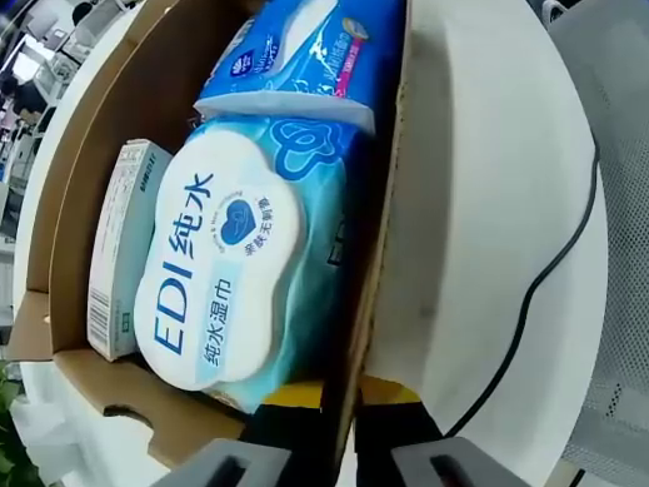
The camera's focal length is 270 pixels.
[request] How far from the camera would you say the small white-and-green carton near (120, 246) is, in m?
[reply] 0.100 m, roughly.
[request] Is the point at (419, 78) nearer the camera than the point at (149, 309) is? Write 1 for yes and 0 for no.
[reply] 0
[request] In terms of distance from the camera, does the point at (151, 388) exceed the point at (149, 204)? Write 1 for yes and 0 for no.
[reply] 0
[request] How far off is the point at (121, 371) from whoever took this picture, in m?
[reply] Close to 0.090 m.
